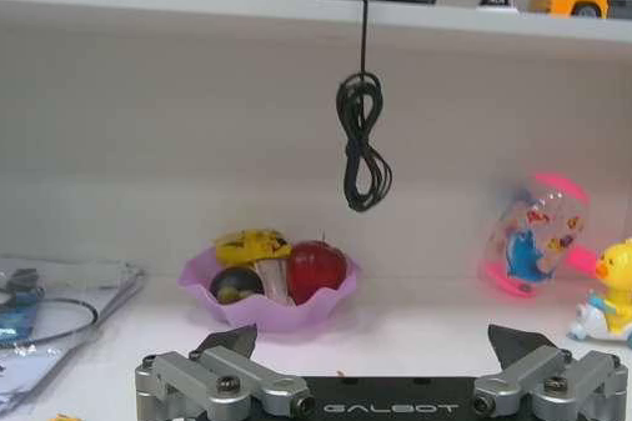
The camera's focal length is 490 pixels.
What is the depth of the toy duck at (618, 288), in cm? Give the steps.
True span ≈ 11.6 cm
Edge pixels: (610, 339), (628, 238)
Span in the image = √((628 − 610)² + (339 − 238)²) = 103 px
Depth = focal length × true span / span in the image = 490 × 11.6 / 103 = 55.2 cm
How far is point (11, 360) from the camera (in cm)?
44.8
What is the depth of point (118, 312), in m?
0.578
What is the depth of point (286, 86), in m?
0.650
